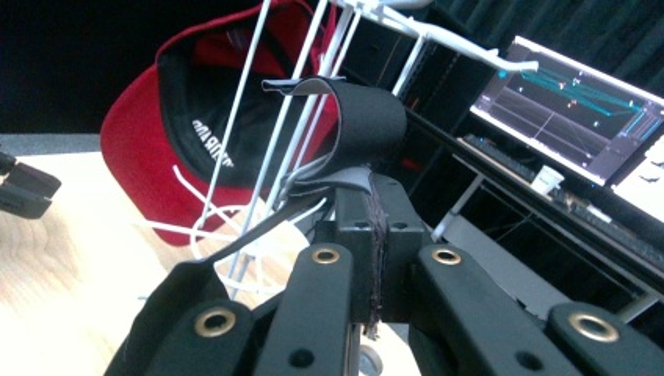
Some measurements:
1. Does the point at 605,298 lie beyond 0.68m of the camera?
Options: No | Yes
Yes
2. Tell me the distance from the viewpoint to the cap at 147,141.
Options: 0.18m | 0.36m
0.36m
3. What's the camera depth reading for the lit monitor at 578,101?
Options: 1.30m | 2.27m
1.30m
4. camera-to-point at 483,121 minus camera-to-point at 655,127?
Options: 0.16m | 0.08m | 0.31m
0.31m
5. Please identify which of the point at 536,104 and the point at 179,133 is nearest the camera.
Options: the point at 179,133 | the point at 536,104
the point at 179,133
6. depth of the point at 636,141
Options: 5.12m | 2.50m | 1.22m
1.22m
